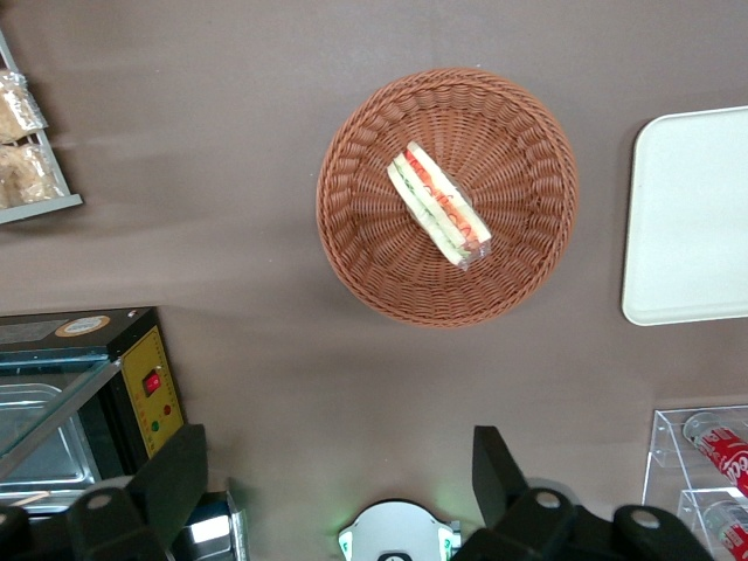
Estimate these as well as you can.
Which direction, right or left, would a robot push the cream rectangular tray @ x=688, y=223 to get it to the sandwich?
a. right
b. left
b
To move the sandwich @ x=438, y=206 onto the spot where the round reddish-brown wicker basket @ x=351, y=234 is, which way and how far in camera left/right, up/down and forward/back?
a. right: 9.6 centimeters, down: 2.0 centimeters and forward: 8.4 centimeters
b. left: 9.6 centimeters, down: 2.0 centimeters and forward: 8.4 centimeters
b
With fingers that open to 10 centimeters, is the round reddish-brown wicker basket @ x=351, y=234 too wide for the gripper to close around it?
a. Yes
b. No
a
